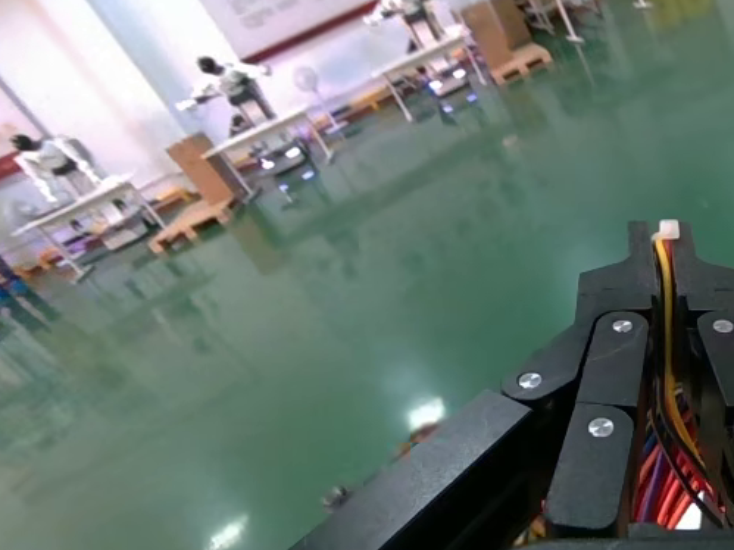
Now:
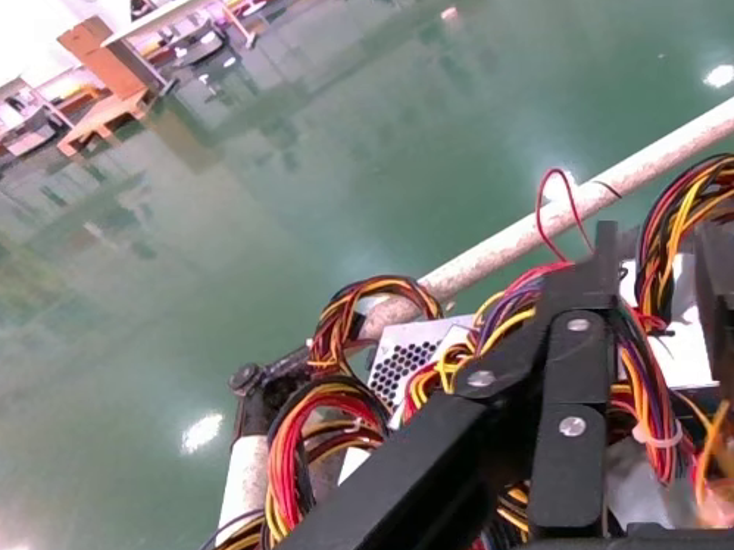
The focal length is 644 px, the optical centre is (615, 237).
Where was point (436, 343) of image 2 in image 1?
hidden
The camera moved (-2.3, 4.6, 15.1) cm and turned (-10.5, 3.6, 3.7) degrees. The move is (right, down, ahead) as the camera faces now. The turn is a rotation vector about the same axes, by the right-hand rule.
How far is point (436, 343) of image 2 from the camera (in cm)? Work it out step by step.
Same point in image 1: hidden, so can't triangulate
Depth by eye: about 46.8 cm
